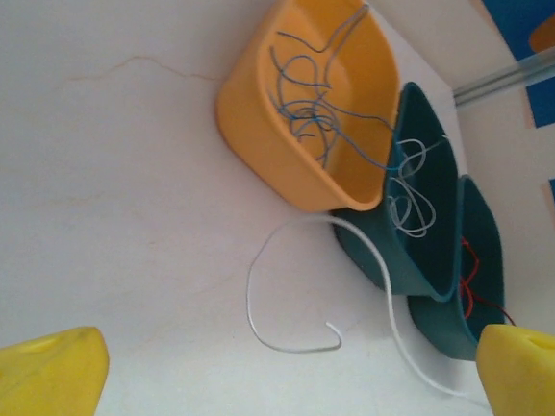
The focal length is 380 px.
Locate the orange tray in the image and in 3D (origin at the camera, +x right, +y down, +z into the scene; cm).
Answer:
(256, 157), at (-1.6, -3.9, 28.7)

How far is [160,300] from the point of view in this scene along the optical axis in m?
0.23

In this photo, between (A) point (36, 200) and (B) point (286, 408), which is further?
(B) point (286, 408)

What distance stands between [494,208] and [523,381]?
31.86 inches

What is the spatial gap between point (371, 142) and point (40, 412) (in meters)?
0.35

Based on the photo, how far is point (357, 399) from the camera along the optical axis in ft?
1.13

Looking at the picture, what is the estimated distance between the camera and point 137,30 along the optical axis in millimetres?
262

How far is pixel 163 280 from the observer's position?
0.24 metres

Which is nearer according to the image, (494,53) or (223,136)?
(223,136)

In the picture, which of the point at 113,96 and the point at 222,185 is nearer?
the point at 113,96

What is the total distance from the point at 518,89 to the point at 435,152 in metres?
0.43

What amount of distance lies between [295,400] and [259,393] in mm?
39

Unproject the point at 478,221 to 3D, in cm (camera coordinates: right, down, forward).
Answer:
(31.7, 2.1, 58.7)

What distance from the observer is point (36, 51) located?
211 millimetres

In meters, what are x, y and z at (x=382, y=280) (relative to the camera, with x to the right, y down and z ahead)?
(0.106, 0.073, 0.381)

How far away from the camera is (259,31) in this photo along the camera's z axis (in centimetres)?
32.2

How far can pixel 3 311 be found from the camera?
17.5cm

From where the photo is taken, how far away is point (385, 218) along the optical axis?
323 mm
